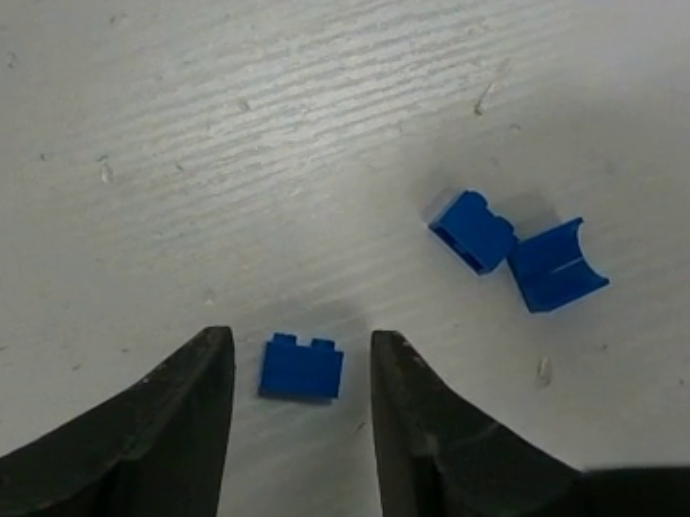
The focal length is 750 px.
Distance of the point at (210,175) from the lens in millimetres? about 158 mm
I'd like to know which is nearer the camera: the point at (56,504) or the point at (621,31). the point at (56,504)
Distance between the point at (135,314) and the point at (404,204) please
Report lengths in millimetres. about 61 mm
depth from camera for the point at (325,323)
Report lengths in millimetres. about 159 mm
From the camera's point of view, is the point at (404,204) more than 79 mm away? yep
